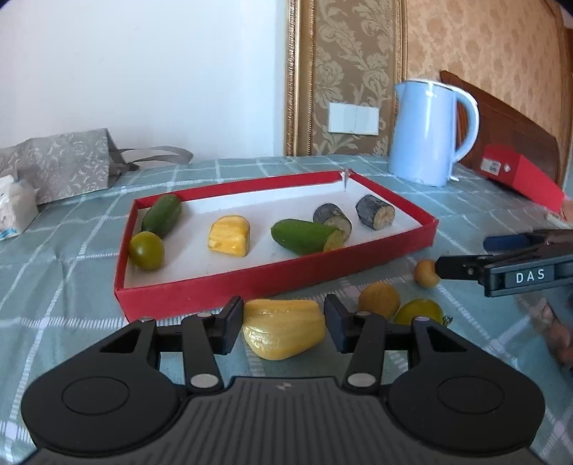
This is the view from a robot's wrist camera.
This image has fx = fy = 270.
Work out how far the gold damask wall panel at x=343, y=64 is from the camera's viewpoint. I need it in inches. about 25.2 inches
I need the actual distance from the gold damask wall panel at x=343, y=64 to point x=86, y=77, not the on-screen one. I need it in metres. about 0.757 metres
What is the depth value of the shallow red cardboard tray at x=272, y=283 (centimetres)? about 19.7 centimetres
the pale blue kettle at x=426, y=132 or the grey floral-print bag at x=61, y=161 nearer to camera the grey floral-print bag
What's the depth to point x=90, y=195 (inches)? about 15.8 inches
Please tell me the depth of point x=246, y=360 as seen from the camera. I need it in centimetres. about 15.5 centimetres
